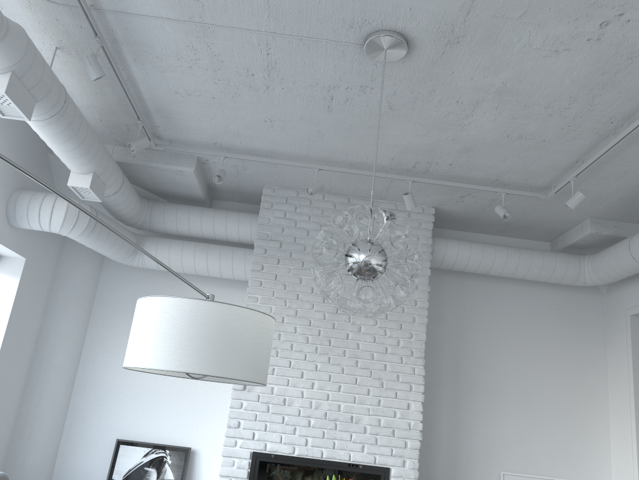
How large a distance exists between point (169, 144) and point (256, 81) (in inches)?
51.9

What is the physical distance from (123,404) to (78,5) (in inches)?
141

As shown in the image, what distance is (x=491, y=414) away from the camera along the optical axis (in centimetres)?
538

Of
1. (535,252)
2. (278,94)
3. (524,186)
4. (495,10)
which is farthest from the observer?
(535,252)

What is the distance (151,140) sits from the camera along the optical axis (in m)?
4.48

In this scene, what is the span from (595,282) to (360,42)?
3.60 meters

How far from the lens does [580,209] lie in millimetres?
5001

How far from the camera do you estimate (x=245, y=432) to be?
4.64m

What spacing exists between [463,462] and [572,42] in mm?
3892

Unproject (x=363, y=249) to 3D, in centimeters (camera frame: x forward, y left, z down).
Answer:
(267, -21, 5)

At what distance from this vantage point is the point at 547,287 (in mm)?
5786

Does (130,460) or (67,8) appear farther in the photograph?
(130,460)

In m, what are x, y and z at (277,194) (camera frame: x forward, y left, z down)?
(5.29, 0.40, -0.44)

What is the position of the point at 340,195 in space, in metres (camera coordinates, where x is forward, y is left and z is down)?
(5.33, -0.20, -0.42)

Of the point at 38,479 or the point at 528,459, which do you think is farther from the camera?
the point at 528,459

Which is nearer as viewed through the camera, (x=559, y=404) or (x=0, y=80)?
(x=0, y=80)

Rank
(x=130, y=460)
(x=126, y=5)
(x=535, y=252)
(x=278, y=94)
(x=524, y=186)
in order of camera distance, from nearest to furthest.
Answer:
1. (x=126, y=5)
2. (x=278, y=94)
3. (x=524, y=186)
4. (x=130, y=460)
5. (x=535, y=252)

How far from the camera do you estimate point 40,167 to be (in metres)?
4.72

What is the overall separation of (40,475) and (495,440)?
4.17 m

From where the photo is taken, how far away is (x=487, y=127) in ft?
12.7

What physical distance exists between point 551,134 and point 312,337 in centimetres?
255

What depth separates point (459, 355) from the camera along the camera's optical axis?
5527 mm

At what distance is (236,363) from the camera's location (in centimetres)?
153
